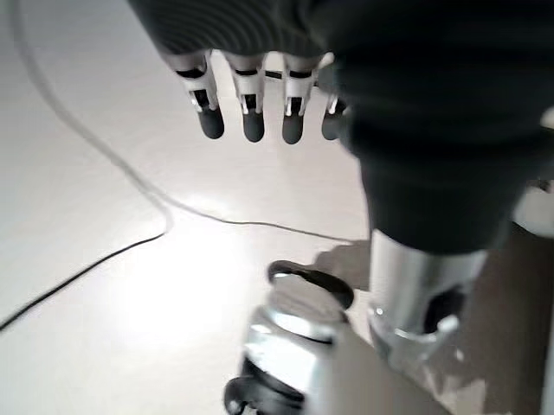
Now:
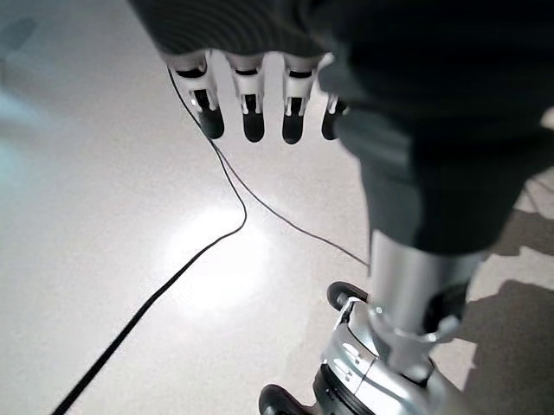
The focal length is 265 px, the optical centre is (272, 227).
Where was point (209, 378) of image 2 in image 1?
[164, 399]
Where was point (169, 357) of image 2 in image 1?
[115, 392]
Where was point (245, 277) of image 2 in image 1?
[180, 286]
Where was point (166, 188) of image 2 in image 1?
[69, 213]
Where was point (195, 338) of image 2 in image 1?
[139, 363]
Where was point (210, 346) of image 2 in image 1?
[158, 366]
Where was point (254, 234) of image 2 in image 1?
[179, 240]
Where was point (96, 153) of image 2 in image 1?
out of view
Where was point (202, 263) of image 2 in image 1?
[130, 283]
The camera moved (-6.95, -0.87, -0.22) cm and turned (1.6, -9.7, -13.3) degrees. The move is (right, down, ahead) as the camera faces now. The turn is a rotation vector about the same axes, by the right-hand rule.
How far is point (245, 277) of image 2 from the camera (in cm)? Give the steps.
Same point in image 1: (180, 286)
Lens distortion: small
With the camera's turn undone = (180, 286) rotated by (-1.6, 9.7, 13.3) degrees = (216, 274)
Disparity in x = 216 − 245 = -29 px
Pixels from centre = 216 − 272 = -56 px
Depth = (focal length × move right − pixels from centre × move ahead) ÷ disparity = (265 × (-6.95) − (-56) × (-0.22)) ÷ (-29) = (-1841.75 − 12.32) ÷ (-29) = -1854.07 ÷ (-29) = 63.9 cm
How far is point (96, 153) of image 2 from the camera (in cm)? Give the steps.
Same point in image 1: out of view, so can't triangulate
Estimated depth ≈ 86.6 cm
